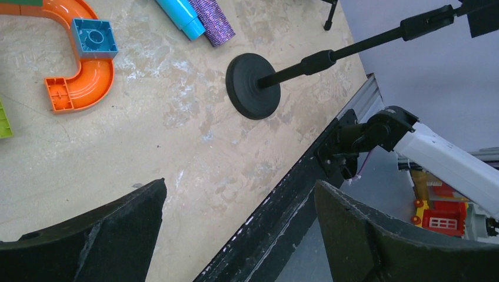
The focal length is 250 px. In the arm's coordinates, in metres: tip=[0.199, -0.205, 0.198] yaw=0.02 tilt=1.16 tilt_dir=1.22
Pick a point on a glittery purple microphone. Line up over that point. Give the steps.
Glittery purple microphone: pixel (219, 32)
Where the gripper would land: (139, 187)
Gap right in the image ~ 0.077 m
Gap up in the image ~ 0.212 m
Image right, in the arm's axes = (cos(yaw), sin(yaw)) = (cos(0.02), sin(0.02)) = (1.000, 0.020)
Image up, in the arm's axes = (-sin(yaw), cos(yaw)) = (-0.020, 1.000)
Move = gap right * image right + gap up * image up = 0.077 * (1.000, 0.020) + 0.212 * (-0.020, 1.000) = (0.073, 0.214) m
New position = tip + move = (0.199, -0.205) + (0.073, 0.214) = (0.272, 0.009) m
Length of the move = sqrt(0.073**2 + 0.214**2) = 0.226 m
Lined up already (within 0.02 m)? 0.226 >= 0.02, so no
